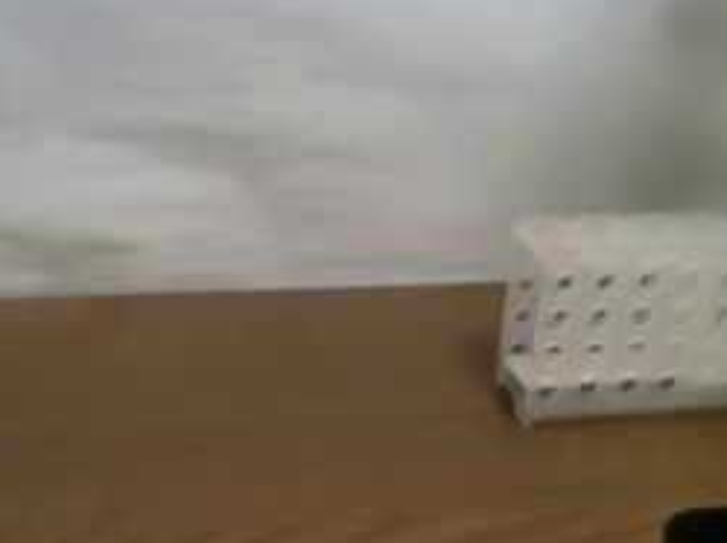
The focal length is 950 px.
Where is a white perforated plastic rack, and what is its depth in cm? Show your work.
Location: (675, 310)
Opposite edges: (683, 213), (690, 408)
Size in pixels = √((690 − 683)² + (408 − 213)²) = 195 px
Physical size ≈ 10.3 cm
Distance = focal length × physical size ÷ size in pixels = 950 × 10.3 ÷ 195 = 50.2 cm
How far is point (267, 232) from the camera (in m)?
0.622
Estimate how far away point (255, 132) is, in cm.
58.8
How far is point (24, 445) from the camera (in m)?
0.466
